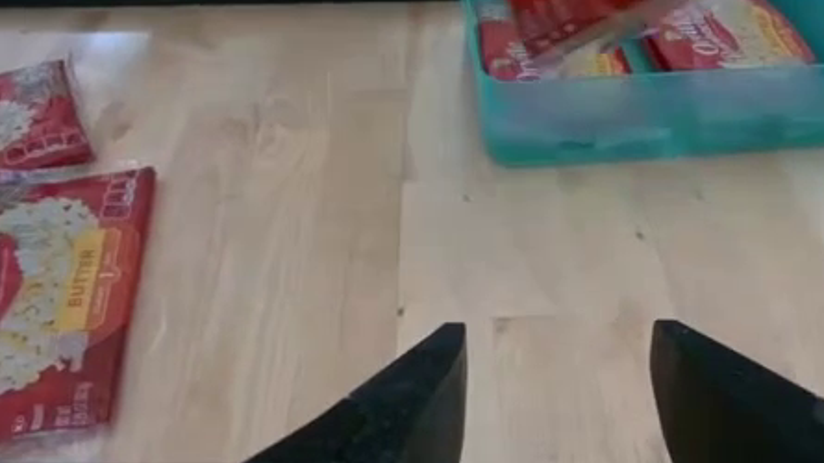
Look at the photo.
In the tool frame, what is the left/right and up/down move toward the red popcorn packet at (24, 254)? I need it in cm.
24.7 centimetres left and 5.3 centimetres down.
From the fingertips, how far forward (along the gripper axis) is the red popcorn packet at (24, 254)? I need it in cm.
17.7 centimetres.
